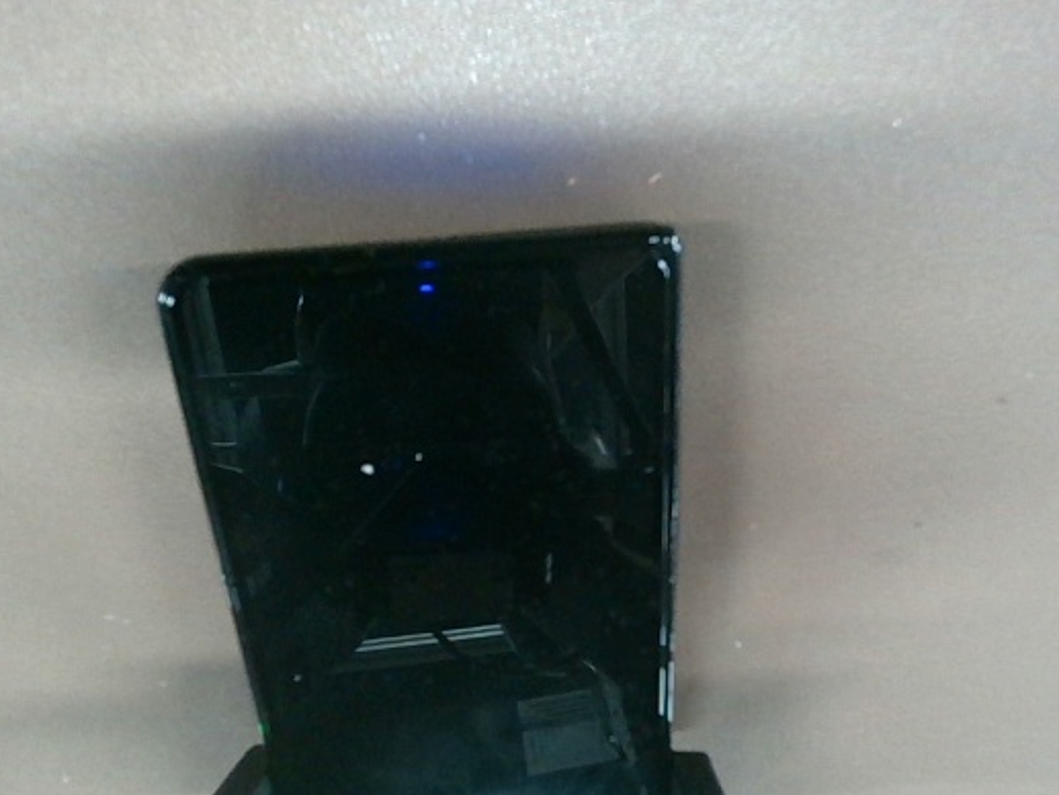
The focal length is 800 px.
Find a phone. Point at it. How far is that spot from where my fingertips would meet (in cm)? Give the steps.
Where the fingertips would meet: pixel (485, 781), depth ≈ 16.4 cm
Phone: pixel (435, 427), depth ≈ 11.1 cm
Forward = object depth - fingertip depth = 11.1 - 16.4 = -5.3 cm
Right of the fingertips ≈ -0.3 cm
Down from the fingertips ≈ -6.9 cm
Total distance = √(forward² + right² + down²) = √((-5.3)² + (-0.3)² + (-6.9)²) = 8.7 cm
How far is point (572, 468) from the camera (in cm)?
11.5
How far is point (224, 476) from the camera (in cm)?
11.1
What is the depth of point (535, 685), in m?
0.13
